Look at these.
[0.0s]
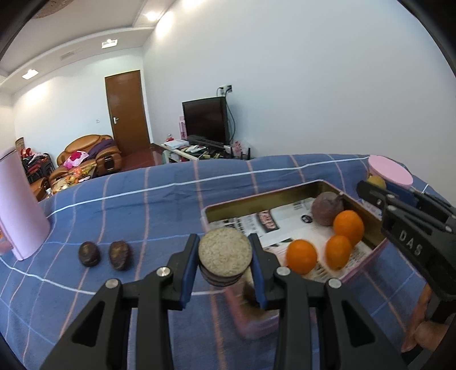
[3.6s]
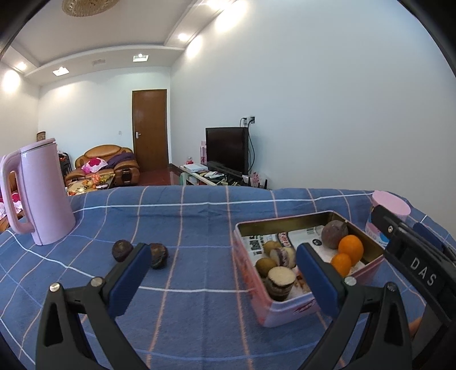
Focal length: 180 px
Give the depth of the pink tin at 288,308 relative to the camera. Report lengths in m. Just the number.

0.123

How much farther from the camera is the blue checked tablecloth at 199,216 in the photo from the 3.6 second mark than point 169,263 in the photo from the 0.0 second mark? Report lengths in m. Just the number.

0.230

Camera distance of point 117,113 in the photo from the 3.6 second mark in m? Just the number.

3.224

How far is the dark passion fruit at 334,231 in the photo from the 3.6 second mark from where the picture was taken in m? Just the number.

0.236

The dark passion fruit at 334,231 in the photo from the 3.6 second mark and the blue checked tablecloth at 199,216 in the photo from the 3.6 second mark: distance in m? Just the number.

0.238

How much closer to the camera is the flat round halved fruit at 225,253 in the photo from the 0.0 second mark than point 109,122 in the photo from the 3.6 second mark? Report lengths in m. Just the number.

3.072

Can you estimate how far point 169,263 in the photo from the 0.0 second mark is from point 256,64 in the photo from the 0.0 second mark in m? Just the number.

1.456

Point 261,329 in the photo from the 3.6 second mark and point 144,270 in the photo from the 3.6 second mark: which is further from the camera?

point 261,329 in the photo from the 3.6 second mark

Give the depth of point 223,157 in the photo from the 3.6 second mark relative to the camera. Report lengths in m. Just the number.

1.845

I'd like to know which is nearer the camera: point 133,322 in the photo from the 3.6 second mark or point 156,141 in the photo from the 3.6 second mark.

point 133,322 in the photo from the 3.6 second mark

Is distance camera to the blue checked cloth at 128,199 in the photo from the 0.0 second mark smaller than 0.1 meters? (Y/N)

N.

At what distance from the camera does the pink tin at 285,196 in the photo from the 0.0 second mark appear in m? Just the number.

0.247

